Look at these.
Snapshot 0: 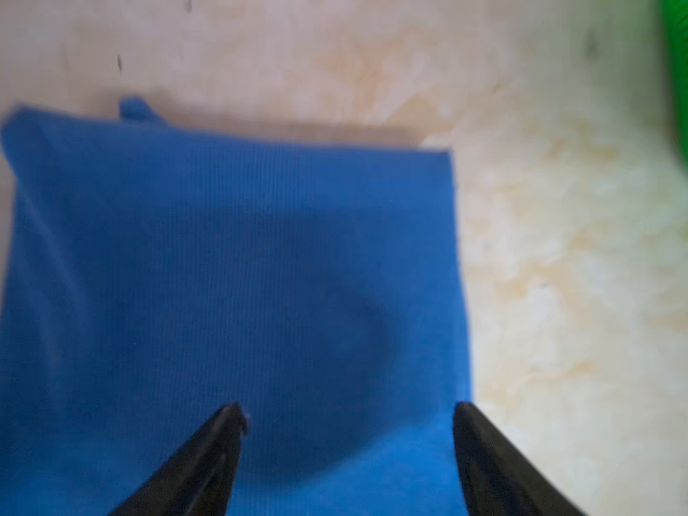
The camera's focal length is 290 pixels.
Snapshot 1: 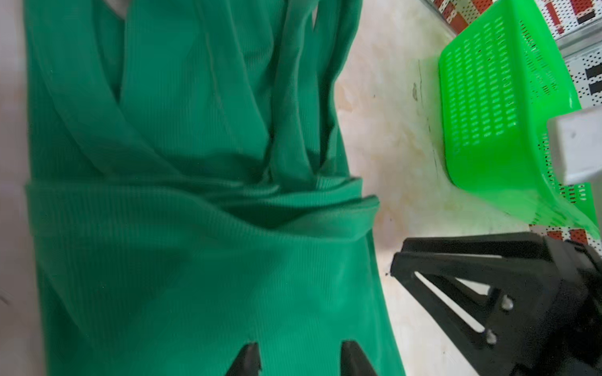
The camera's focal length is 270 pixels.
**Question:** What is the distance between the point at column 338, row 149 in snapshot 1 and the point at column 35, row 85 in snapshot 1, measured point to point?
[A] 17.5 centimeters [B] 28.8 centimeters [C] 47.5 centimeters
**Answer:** A

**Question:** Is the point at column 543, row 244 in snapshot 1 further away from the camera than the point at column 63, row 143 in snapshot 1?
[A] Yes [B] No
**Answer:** A

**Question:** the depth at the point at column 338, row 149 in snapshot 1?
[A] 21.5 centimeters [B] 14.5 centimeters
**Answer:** A

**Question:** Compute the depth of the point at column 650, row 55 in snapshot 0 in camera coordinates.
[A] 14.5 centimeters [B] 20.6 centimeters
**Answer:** B

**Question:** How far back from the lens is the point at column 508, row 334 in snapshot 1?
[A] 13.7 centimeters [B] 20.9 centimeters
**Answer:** A

